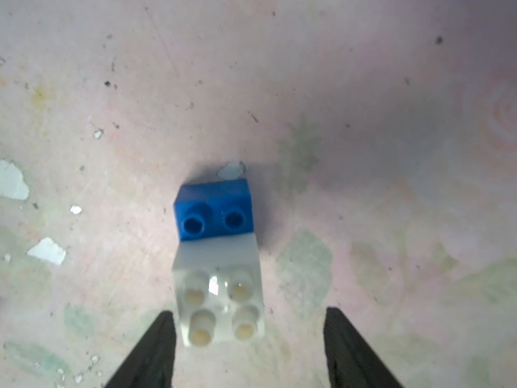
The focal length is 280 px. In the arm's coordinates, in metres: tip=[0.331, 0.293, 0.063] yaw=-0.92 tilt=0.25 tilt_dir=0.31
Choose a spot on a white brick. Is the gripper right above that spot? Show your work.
White brick: pixel (220, 301)
Spot straight below the gripper: (242, 306)
Gap right in the image ~ -0.008 m
Gap up in the image ~ 0.001 m
Image right, in the arm's axes = (cos(yaw), sin(yaw)) = (cos(-0.92), sin(-0.92)) = (0.606, -0.796)
Image up, in the arm's axes = (-sin(yaw), cos(yaw)) = (0.796, 0.606)
Move = gap right * image right + gap up * image up = -0.008 * (0.606, -0.796) + 0.001 * (0.796, 0.606) = (-0.004, 0.007) m
New position = tip + move = (0.331, 0.293) + (-0.004, 0.007) = (0.327, 0.300) m
Length of the move = sqrt((-0.004)**2 + 0.007**2) = 0.008 m
Lined up (within 0.02 m)? 0.008 < 0.02, so yes
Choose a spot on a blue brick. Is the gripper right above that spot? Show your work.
Blue brick: pixel (214, 213)
Spot straight below the gripper: (242, 306)
Gap right in the image ~ -0.010 m
Gap up in the image ~ 0.025 m
Image right, in the arm's axes = (cos(yaw), sin(yaw)) = (cos(-0.92), sin(-0.92)) = (0.606, -0.796)
Image up, in the arm's axes = (-sin(yaw), cos(yaw)) = (0.796, 0.606)
Move = gap right * image right + gap up * image up = -0.010 * (0.606, -0.796) + 0.025 * (0.796, 0.606) = (0.014, 0.023) m
New position = tip + move = (0.331, 0.293) + (0.014, 0.023) = (0.345, 0.316) m
Length of the move = sqrt(0.014**2 + 0.023**2) = 0.027 m
Lined up (within 0.02 m)? 0.027 >= 0.02, so no
